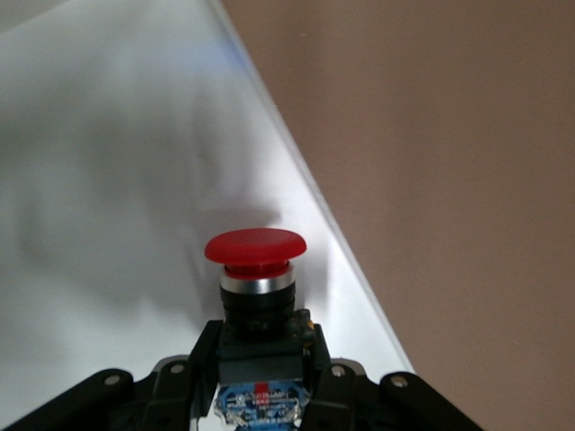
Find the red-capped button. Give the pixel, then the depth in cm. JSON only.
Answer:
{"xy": [255, 260], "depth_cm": 13.0}

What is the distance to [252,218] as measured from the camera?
17.0 cm

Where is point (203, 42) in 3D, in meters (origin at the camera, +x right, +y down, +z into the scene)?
(-0.040, -0.081, 0.160)

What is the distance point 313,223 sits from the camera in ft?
0.580

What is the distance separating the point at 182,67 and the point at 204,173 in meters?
0.049

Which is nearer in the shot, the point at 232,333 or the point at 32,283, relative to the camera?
the point at 232,333

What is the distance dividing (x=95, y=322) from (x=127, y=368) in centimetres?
2.8

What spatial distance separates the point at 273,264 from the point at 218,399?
5.4cm

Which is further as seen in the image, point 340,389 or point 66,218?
point 66,218

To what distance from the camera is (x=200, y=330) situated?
173 mm

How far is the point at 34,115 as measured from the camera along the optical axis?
0.153 meters

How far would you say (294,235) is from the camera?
0.482 feet

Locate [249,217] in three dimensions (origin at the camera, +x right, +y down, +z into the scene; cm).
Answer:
(-2.0, 0.0, 17.0)

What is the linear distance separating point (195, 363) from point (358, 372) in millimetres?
57

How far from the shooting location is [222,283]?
0.137m

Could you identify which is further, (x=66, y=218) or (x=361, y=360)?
(x=361, y=360)

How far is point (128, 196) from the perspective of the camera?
0.163 metres

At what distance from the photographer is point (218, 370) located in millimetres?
131
